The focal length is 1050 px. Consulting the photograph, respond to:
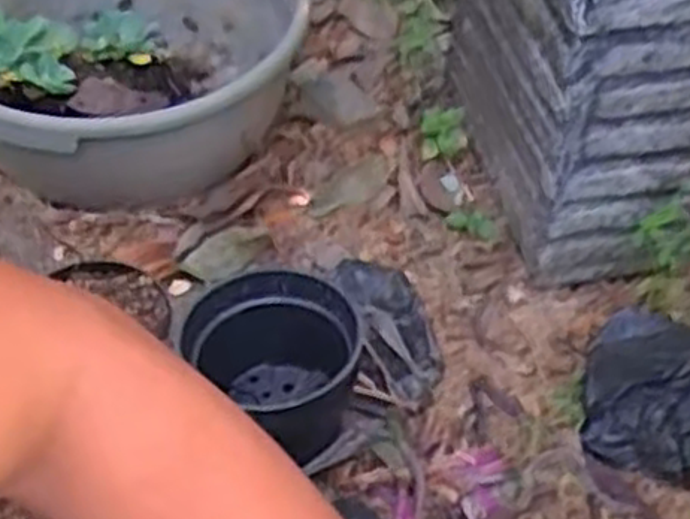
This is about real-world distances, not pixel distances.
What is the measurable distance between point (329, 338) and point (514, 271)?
0.24 metres

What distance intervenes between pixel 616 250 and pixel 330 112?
354mm

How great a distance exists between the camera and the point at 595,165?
906 millimetres

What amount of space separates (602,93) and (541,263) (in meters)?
0.18

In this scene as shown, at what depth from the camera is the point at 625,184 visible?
92.9 centimetres

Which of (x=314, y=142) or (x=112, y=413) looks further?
(x=314, y=142)

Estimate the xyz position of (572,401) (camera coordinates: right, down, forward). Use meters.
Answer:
(0.192, 0.121, 0.898)

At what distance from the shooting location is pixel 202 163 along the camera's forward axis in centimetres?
102.2

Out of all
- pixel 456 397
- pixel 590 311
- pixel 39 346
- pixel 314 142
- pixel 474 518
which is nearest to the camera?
pixel 39 346

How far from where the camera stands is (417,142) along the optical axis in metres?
1.14

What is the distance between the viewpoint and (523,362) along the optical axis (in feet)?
3.06

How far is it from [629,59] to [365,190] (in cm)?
30.8

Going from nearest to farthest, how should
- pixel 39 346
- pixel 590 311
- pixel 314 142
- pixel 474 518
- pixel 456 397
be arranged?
pixel 39 346
pixel 474 518
pixel 456 397
pixel 590 311
pixel 314 142

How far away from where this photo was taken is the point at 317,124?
115.8 cm

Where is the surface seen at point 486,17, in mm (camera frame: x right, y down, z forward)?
(136, -234, 1055)

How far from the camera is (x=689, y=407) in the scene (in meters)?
0.88

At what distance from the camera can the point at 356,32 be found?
1295 mm

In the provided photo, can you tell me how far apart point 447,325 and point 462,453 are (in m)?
0.15

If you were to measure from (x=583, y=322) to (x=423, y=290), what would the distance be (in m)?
0.15

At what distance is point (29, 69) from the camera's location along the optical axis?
1.11 m

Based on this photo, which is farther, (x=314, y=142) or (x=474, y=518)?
(x=314, y=142)

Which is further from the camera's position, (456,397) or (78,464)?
(456,397)

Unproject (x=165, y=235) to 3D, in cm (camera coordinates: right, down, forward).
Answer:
(-17.7, -2.3, 103.2)
